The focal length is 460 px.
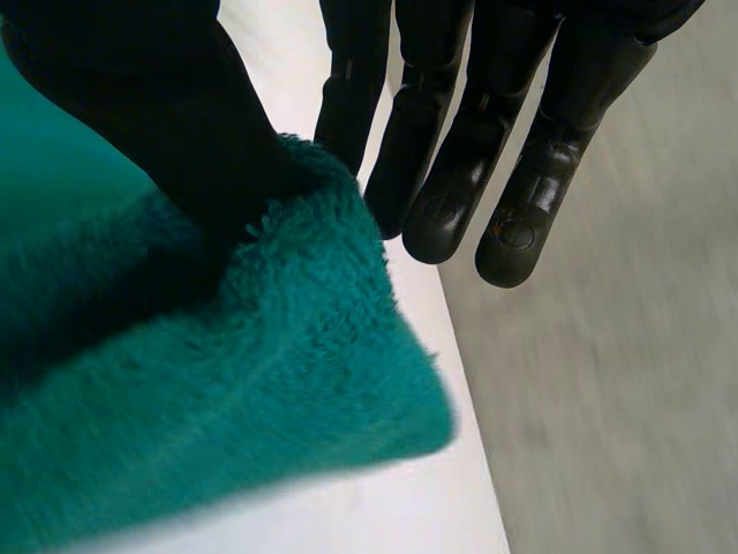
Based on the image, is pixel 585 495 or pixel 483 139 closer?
pixel 483 139

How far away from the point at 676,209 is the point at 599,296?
0.138 metres

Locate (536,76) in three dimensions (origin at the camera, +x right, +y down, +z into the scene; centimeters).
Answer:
(25.4, -29.0, 66.7)

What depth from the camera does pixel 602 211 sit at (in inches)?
23.28

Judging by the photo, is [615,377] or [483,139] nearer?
[483,139]

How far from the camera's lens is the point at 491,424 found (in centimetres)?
61.0

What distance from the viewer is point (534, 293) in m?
0.614

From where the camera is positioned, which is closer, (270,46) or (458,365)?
(270,46)

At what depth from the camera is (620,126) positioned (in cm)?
59.9

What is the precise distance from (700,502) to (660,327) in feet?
0.630

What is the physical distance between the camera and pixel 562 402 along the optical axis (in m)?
0.574

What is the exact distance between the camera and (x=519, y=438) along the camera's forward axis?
591 mm

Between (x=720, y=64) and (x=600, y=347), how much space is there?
14.98 inches

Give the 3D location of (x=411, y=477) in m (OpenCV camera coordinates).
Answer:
(0.043, 0.191, 0.424)

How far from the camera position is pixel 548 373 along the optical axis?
58.9 centimetres

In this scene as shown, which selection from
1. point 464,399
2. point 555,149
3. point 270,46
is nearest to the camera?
point 555,149

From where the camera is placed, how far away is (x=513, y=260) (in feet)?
0.373

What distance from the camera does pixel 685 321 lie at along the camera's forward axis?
0.527 metres

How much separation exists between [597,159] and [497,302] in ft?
0.766

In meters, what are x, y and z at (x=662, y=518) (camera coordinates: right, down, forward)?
(0.333, 0.275, 0.504)

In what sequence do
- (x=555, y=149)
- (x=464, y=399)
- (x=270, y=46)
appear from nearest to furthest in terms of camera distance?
(x=555, y=149) < (x=270, y=46) < (x=464, y=399)

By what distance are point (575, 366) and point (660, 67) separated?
40.6cm

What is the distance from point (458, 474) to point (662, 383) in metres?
0.262
